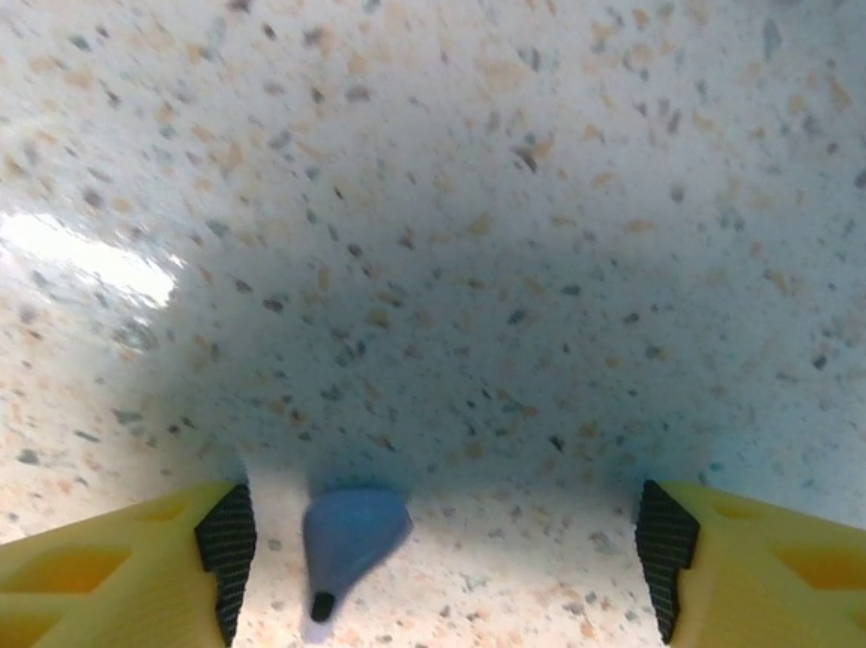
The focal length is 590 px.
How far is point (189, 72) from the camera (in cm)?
7.1
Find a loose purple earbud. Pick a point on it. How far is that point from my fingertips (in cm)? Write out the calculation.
Where the fingertips would meet: pixel (444, 512), depth: about 9.3 cm
Loose purple earbud: pixel (353, 531), depth: about 8.6 cm
Ahead = object depth - fingertip depth = 8.6 - 9.3 = -0.7 cm
Right of the fingertips: about -1.4 cm
Down from the fingertips: about 0.0 cm
Total distance = sqrt(ahead^2 + right^2 + down^2) = sqrt((-0.7)^2 + (-1.4)^2 + 0.0^2) = 1.6 cm
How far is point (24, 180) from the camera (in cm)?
7.5
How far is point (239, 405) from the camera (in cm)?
8.7
